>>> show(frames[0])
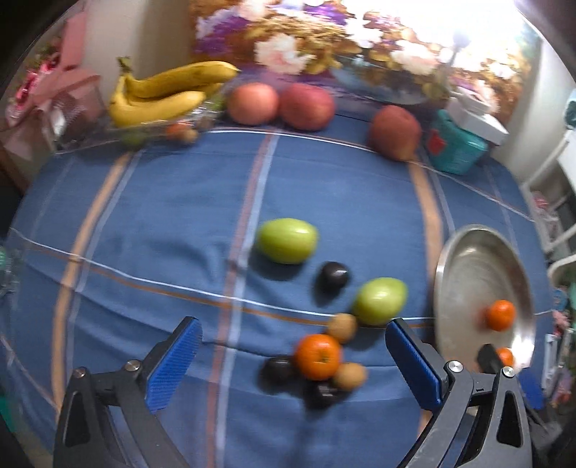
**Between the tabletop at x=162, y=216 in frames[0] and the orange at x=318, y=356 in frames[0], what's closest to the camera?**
The orange

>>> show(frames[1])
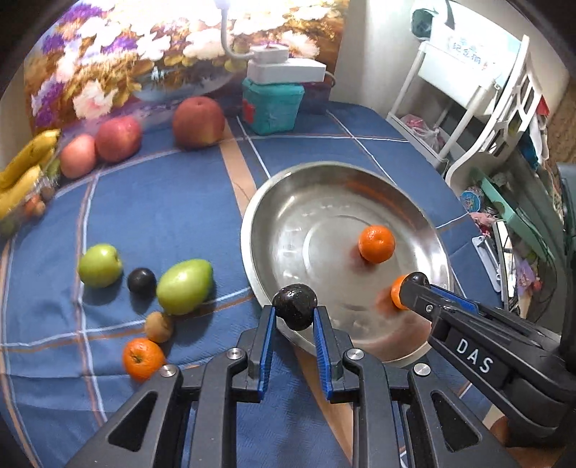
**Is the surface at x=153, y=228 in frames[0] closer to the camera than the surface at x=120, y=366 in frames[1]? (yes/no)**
No

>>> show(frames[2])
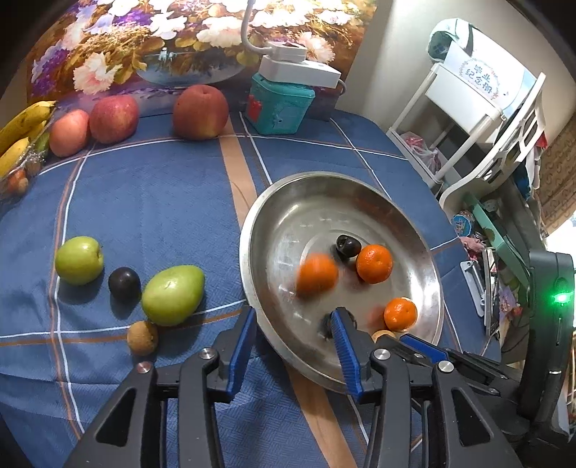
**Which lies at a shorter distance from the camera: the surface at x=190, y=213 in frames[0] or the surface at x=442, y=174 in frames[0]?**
The surface at x=190, y=213 in frames[0]

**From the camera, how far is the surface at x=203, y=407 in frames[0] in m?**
0.141 m

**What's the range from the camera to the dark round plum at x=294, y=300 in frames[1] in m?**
0.125 m

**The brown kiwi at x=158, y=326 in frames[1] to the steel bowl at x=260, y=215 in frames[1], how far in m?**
0.130 m

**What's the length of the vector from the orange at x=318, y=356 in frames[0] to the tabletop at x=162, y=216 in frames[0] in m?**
0.204 m

